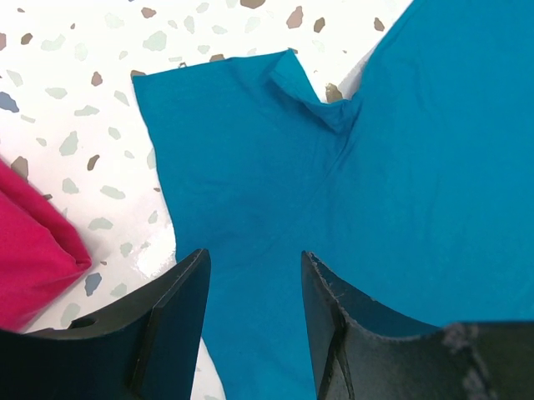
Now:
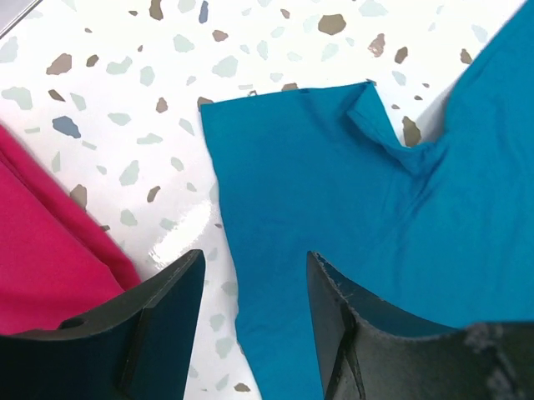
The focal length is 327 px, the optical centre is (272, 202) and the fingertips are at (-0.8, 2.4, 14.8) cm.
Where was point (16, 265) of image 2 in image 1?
out of view
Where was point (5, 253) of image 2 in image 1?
out of view
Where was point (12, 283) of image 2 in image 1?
out of view
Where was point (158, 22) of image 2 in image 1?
[88, 1]
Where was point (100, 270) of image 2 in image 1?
[42, 234]
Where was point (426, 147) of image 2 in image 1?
[343, 103]
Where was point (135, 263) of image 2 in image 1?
[78, 229]
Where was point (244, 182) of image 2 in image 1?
[179, 147]
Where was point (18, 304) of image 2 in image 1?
out of view
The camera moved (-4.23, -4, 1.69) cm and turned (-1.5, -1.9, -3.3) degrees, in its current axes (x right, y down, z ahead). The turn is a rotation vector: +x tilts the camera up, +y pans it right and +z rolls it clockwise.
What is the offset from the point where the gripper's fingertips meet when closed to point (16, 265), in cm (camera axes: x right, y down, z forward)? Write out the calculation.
In image 1: out of view, so can't triangulate
Estimated depth ≈ 21.3 cm
Right of the camera ≈ -17.0 cm
Down from the camera ≈ 4.2 cm
From the fingertips = (right, down, depth) - fingertips = (-17.0, 4.2, 21.3) - (-0.8, 2.4, 14.8) = (-16.2, 1.8, 6.5) cm
Between the fingers? no
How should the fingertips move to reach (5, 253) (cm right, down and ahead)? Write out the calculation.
In image 1: out of view, so can't triangulate
Estimated depth ≈ 21.3 cm
Right of the camera ≈ -17.7 cm
Down from the camera ≈ 3.4 cm
From the fingertips = (right, down, depth) - fingertips = (-17.7, 3.4, 21.3) - (-0.8, 2.4, 14.8) = (-16.9, 1.0, 6.5) cm
Between the fingers? no
